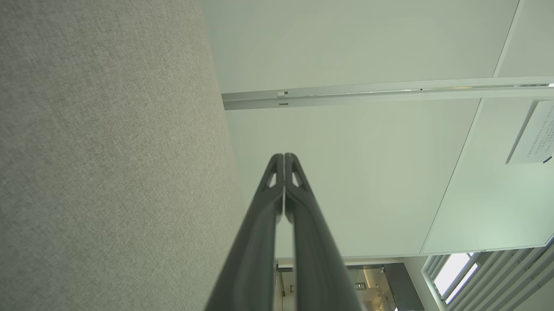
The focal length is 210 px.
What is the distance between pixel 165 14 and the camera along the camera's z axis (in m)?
0.24

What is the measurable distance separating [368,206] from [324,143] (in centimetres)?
44.1

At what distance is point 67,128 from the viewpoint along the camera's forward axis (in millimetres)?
133

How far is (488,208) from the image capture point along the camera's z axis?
102.9 cm

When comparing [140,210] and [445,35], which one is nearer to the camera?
[140,210]

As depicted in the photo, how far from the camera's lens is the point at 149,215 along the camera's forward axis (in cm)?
20.5

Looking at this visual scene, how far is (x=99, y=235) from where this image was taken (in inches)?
6.08

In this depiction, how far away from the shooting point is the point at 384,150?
34.78 inches

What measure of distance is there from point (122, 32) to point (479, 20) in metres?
0.91

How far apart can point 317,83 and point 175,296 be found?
0.69 metres

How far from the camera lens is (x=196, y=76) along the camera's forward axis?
319mm

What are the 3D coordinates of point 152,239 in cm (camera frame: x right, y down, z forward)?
(-12.7, 9.4, 20.8)

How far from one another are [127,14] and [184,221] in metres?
0.23

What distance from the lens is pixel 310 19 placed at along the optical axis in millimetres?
642

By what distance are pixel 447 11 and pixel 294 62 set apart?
1.569 ft

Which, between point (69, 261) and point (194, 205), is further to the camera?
point (194, 205)

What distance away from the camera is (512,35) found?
0.63m

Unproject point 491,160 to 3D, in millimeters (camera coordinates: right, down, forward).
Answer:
(921, 61, 884)

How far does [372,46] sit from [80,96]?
29.42 inches

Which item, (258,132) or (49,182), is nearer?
(49,182)

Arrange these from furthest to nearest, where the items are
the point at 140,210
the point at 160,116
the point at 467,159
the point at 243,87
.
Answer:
the point at 467,159
the point at 243,87
the point at 160,116
the point at 140,210

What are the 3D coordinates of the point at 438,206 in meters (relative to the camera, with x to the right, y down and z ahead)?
(0.792, 0.300, 1.033)

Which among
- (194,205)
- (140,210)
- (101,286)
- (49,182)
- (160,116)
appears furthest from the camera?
(194,205)
